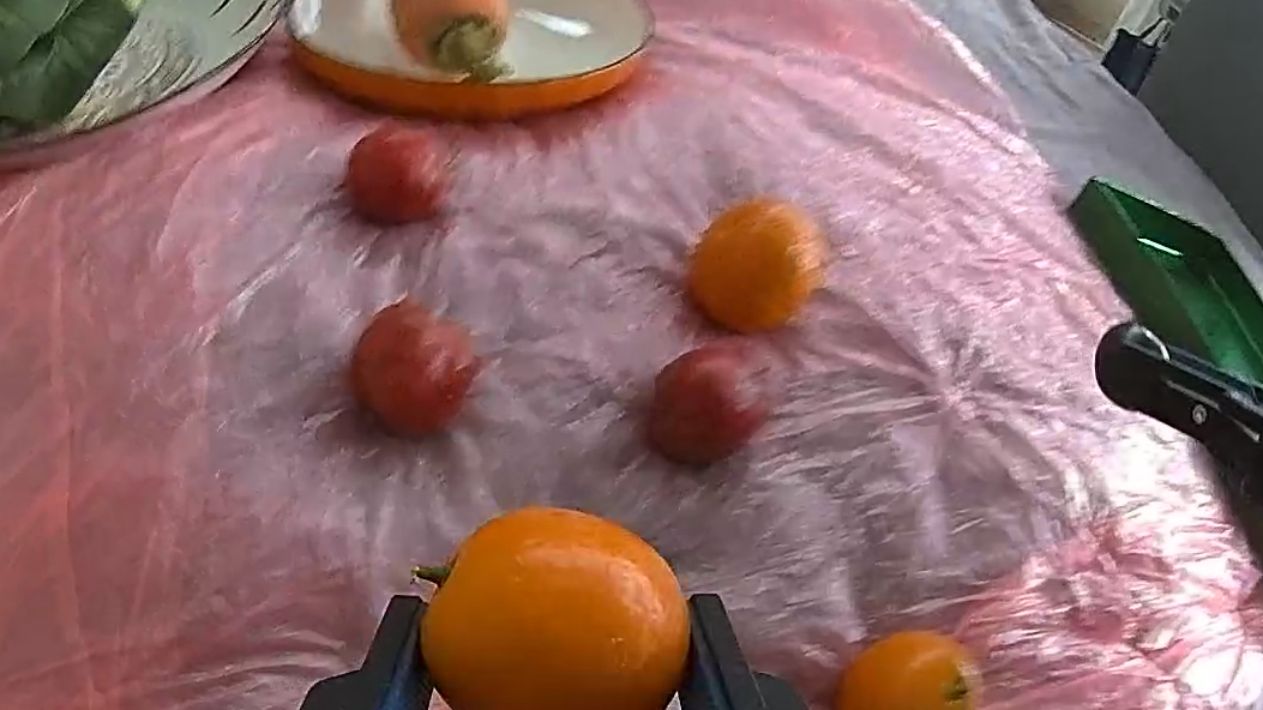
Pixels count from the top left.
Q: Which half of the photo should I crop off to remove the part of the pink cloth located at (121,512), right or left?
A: Left
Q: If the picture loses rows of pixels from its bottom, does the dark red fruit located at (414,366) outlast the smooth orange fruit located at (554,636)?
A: Yes
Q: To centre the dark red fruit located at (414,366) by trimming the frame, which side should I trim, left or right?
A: Right
